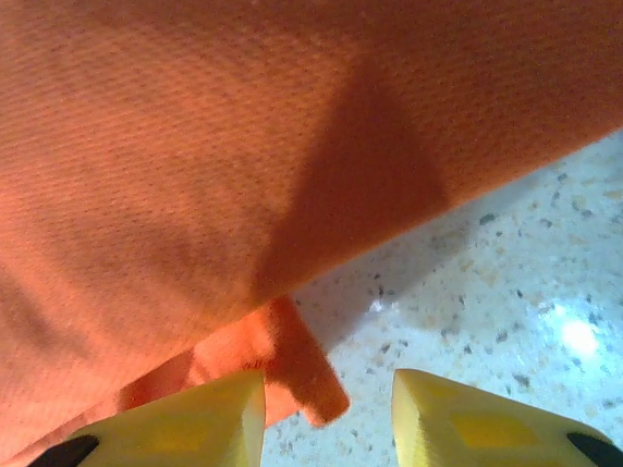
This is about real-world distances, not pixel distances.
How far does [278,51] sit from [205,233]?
1.28 inches

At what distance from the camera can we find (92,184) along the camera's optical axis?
0.076 meters

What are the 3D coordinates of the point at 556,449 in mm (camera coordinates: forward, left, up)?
(58, -34, -30)

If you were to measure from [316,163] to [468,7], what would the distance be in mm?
33

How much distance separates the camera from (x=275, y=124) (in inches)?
2.68

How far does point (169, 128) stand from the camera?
0.230 feet

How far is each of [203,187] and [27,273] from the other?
0.145 feet

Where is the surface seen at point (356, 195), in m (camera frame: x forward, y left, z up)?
(0.071, -0.008, 0.006)

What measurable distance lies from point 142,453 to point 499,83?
0.250ft

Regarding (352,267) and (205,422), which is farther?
(352,267)

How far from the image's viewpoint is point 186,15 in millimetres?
66

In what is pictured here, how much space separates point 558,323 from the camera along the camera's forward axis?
97mm

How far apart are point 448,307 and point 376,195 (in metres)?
0.046

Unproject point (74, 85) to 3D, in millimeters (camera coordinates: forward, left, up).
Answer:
(71, 39, 24)

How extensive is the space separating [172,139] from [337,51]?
3.0 cm

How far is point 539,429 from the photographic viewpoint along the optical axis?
0.208 ft

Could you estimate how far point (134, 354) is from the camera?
0.086 metres

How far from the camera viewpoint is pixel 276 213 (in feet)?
0.238

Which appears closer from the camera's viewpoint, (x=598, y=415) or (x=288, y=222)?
(x=288, y=222)

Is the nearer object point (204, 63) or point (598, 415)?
point (204, 63)

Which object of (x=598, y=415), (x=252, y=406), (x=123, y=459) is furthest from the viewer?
(x=598, y=415)

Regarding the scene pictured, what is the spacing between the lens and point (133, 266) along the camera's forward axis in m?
0.080

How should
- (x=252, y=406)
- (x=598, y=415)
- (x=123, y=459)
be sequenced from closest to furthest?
(x=123, y=459) < (x=252, y=406) < (x=598, y=415)
